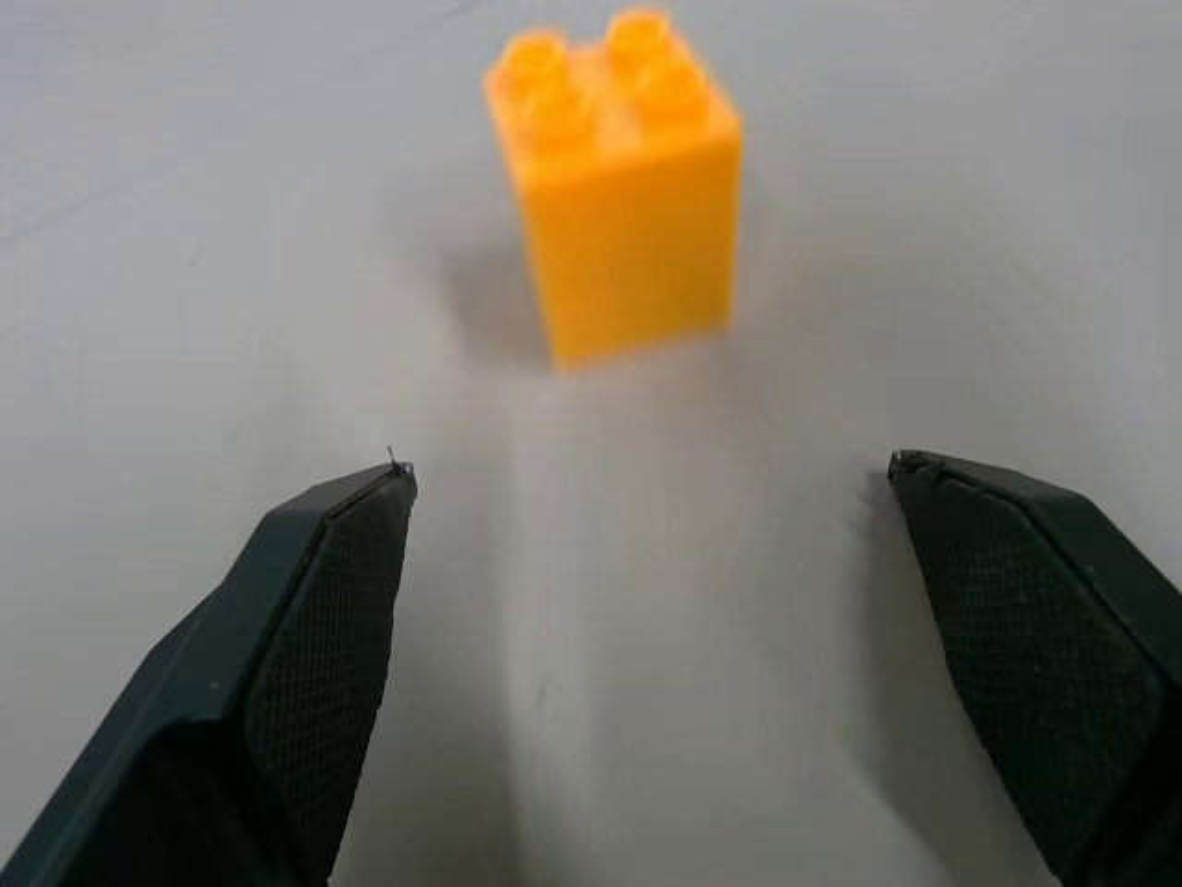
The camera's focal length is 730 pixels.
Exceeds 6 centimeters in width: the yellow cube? Nope.
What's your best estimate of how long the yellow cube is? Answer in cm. ~4.6 centimeters.
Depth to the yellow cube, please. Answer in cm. ~9.9 centimeters.
